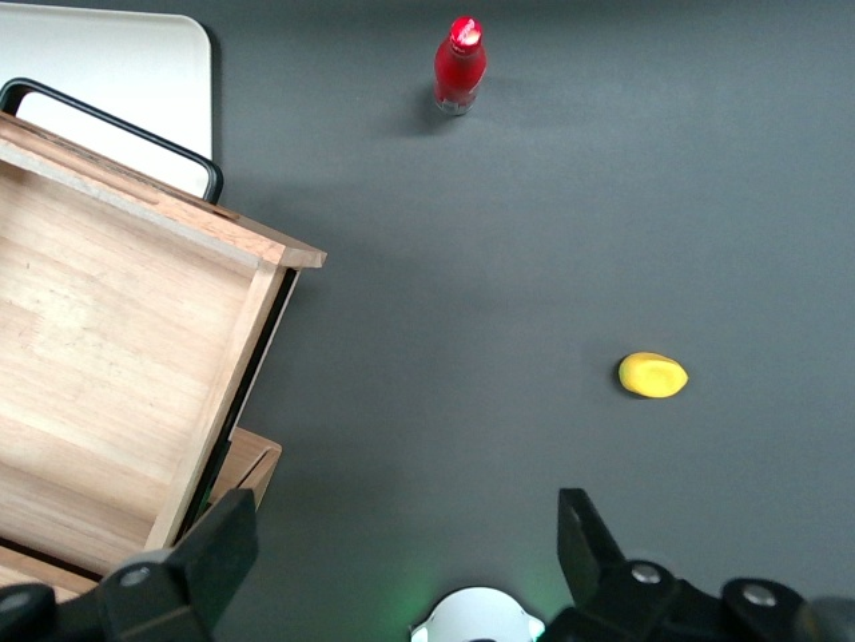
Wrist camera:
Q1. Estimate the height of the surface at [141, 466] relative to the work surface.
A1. Approx. 206 mm

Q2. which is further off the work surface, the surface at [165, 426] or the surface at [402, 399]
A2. The surface at [165, 426]

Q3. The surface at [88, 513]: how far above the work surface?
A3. Approx. 221 mm

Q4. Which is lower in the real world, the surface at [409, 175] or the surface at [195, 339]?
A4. The surface at [409, 175]

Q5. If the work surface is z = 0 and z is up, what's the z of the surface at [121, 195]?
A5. Approx. 299 mm

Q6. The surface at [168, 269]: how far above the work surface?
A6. Approx. 202 mm

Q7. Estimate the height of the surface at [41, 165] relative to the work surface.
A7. Approx. 298 mm

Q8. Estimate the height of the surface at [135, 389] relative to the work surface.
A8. Approx. 204 mm

